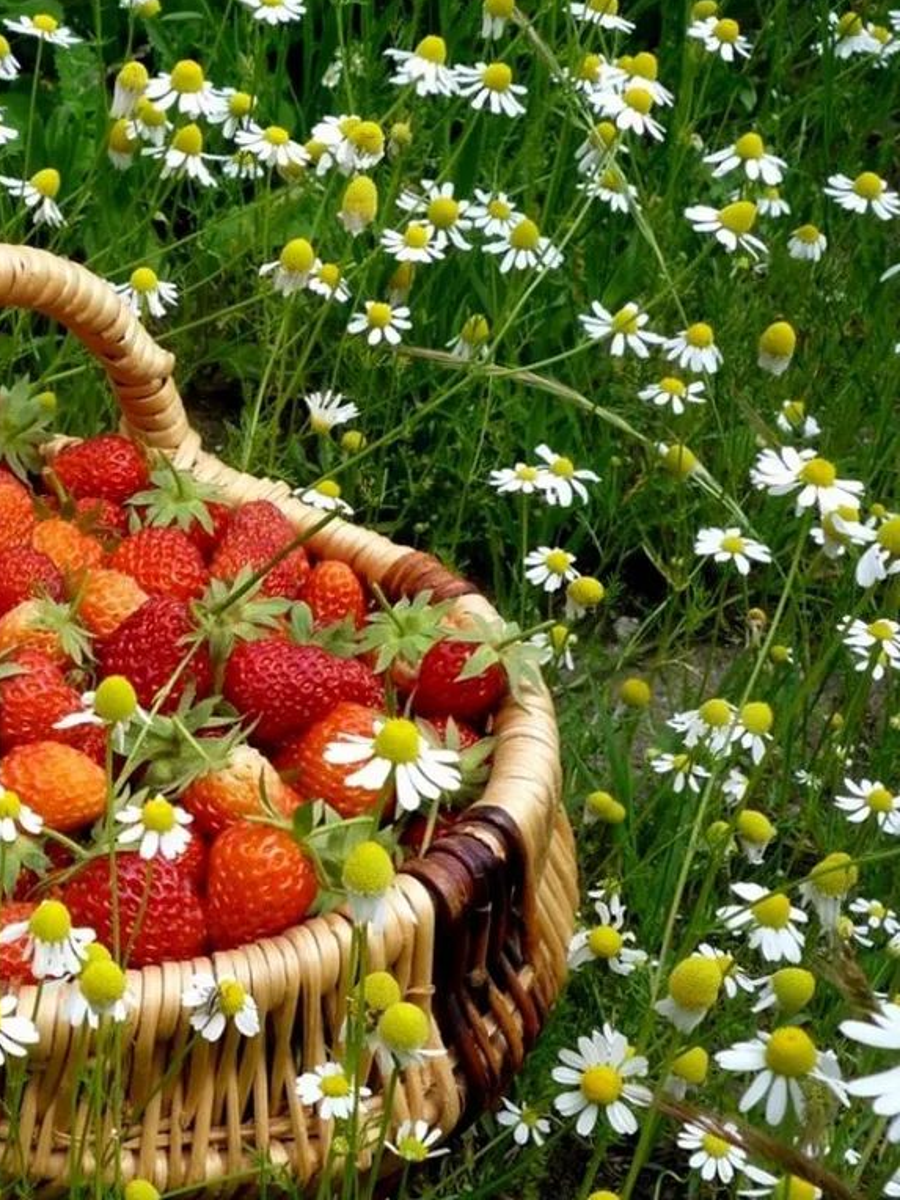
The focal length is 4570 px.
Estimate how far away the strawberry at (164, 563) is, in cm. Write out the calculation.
Opposite edges: (109, 563), (206, 563)
Actual size ≈ 2.3 cm
Size in the image = 206 - 109 = 97 px
Depth = focal length · actual size / size in the image = 4570 · 2.3 / 97 = 108.4 cm
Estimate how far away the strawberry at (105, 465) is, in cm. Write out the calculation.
Opposite edges: (51, 469), (149, 469)
Actual size ≈ 2.4 cm
Size in the image = 149 - 51 = 98 px
Depth = focal length · actual size / size in the image = 4570 · 2.4 / 98 = 111.9 cm
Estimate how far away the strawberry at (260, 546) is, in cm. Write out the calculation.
Opposite edges: (217, 537), (309, 566)
Actual size ≈ 2.3 cm
Size in the image = √((309 - 217)² + (566 - 537)²) = 96 px
Depth = focal length · actual size / size in the image = 4570 · 2.3 / 96 = 109.5 cm
